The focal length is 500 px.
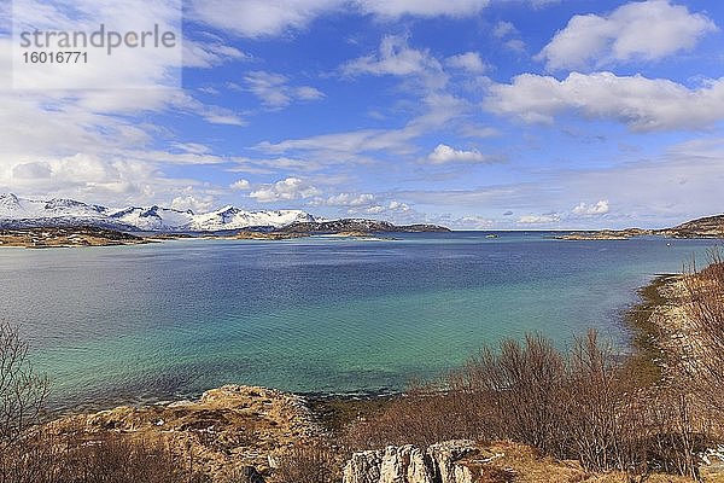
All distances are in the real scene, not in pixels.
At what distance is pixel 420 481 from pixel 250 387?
20.4 m

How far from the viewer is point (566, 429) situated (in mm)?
16828

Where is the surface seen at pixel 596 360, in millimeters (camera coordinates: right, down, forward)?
(7797, 3949, 16688)

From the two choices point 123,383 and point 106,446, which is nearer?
point 106,446

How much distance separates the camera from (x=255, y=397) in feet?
94.5

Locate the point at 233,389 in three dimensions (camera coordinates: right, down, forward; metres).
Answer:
(-7.76, 8.92, 30.31)

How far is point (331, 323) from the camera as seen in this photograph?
49.5 metres

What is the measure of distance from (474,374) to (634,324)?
98.5 feet

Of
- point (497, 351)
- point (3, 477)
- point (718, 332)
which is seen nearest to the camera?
point (3, 477)

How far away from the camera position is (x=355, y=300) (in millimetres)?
62188

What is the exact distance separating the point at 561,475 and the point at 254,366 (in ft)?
88.7

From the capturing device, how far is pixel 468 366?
29438 mm

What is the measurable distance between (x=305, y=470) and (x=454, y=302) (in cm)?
4479

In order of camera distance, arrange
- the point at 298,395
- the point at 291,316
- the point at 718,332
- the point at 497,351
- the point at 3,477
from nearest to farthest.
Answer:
the point at 3,477 < the point at 718,332 < the point at 298,395 < the point at 497,351 < the point at 291,316

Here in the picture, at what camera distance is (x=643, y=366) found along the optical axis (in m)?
33.7

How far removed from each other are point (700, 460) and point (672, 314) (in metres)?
40.4

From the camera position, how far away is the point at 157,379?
110 feet

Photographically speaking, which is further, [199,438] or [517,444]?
[199,438]

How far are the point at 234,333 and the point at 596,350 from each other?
35307mm

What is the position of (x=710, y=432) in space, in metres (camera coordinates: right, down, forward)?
(11.28, 6.20, 16.28)

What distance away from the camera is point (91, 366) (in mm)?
35594

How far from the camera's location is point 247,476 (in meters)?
17.4

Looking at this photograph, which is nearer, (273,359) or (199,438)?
(199,438)
